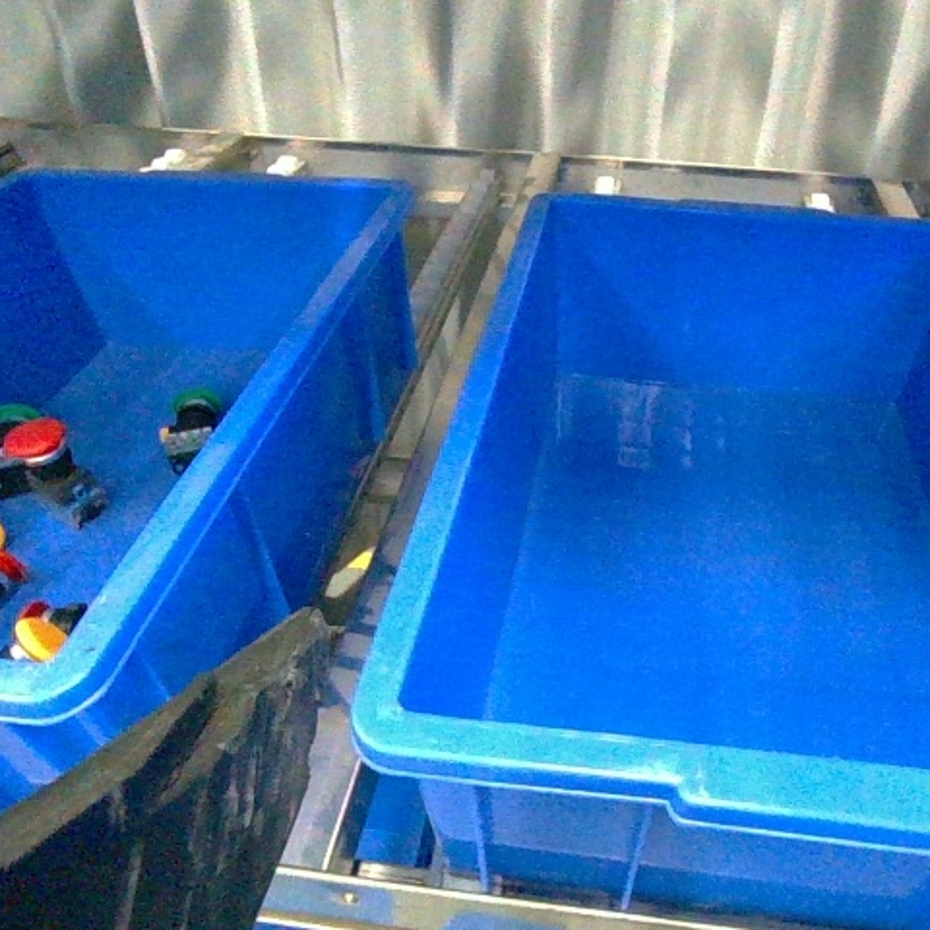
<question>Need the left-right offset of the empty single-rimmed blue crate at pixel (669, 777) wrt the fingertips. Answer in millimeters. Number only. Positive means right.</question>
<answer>23</answer>
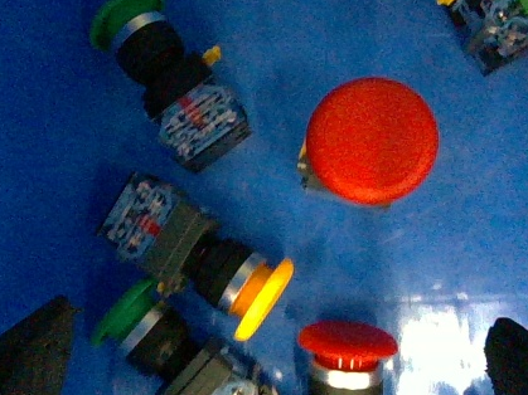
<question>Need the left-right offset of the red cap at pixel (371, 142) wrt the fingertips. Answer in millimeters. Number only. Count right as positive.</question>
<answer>30</answer>
